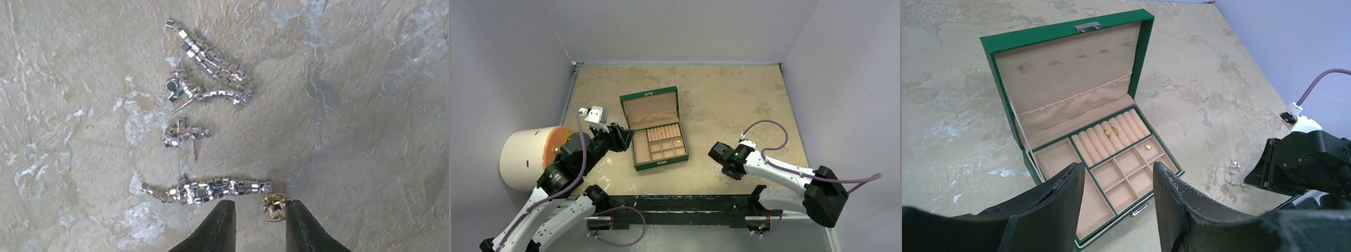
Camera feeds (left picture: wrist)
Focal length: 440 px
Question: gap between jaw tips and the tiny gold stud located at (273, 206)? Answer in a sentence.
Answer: The gap between the jaw tips and the tiny gold stud located at (273, 206) is about 25 millimeters.

